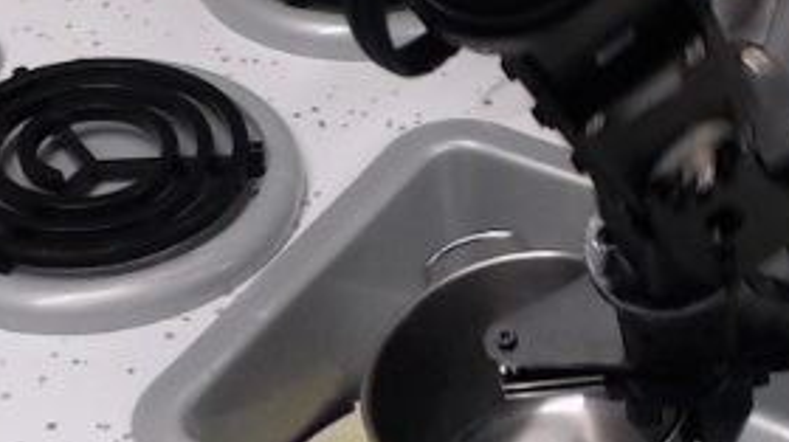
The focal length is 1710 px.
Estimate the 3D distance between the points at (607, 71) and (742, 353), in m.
0.158
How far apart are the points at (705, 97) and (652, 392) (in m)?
0.149
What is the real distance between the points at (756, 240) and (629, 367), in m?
0.089
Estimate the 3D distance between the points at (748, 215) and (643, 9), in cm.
7.6
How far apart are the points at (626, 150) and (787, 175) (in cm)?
6.4
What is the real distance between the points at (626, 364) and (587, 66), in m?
0.162
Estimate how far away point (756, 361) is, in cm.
45.9
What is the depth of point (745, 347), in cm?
46.1
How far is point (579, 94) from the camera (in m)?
0.317
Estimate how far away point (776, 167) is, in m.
0.375
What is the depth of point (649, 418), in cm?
48.5
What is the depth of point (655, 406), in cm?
47.6
